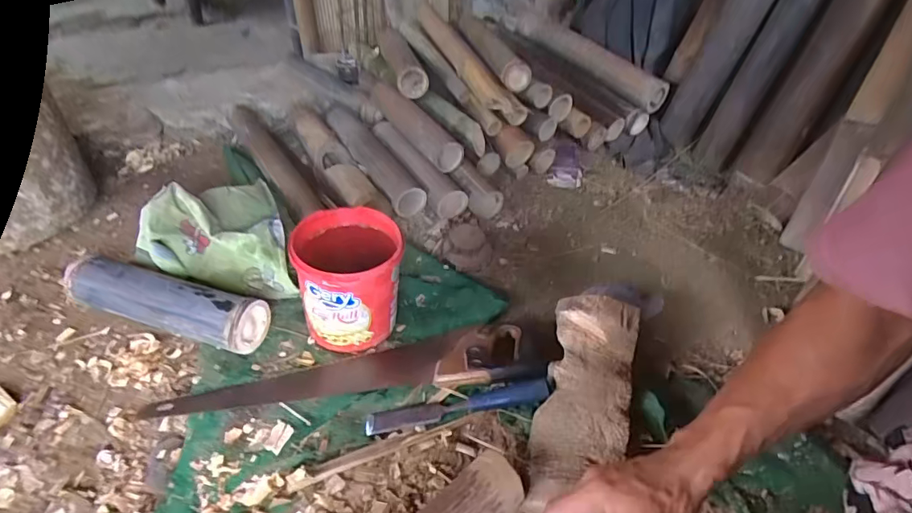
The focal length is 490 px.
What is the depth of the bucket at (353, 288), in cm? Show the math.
Endpoints: (346, 207), (346, 353)
Actual span ≈ 20.5 cm
Span in the image = 353 - 207 = 146 px
Distance from the camera = focal length × actual span / span in the image = 490 × 20.5 / 146 = 68.8 cm
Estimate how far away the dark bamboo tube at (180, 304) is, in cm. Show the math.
Endpoints: (63, 275), (267, 331)
Actual span ≈ 29.9 cm
Span in the image = √((267 - 63)² + (331 - 275)²) = 212 px
Distance from the camera = focal length × actual span / span in the image = 490 × 29.9 / 212 = 69.1 cm
